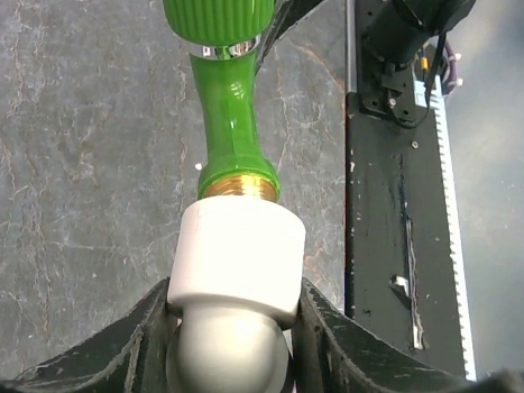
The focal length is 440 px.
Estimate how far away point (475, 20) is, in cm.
61.4
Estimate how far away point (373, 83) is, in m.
0.499
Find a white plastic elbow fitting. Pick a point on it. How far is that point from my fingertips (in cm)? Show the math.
Where the fingertips would meet: at (236, 289), depth ≈ 14.9 cm
White plastic elbow fitting: at (236, 282), depth ≈ 10.9 cm
Ahead = object depth − fingertip depth = 10.9 − 14.9 = -4.0 cm
Right of the fingertips ≈ 0.0 cm
Down from the fingertips ≈ -0.7 cm
Distance = √(ahead² + right² + down²) = √((-4.0)² + 0.0² + (-0.7)²) = 4.1 cm
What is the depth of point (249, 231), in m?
0.115
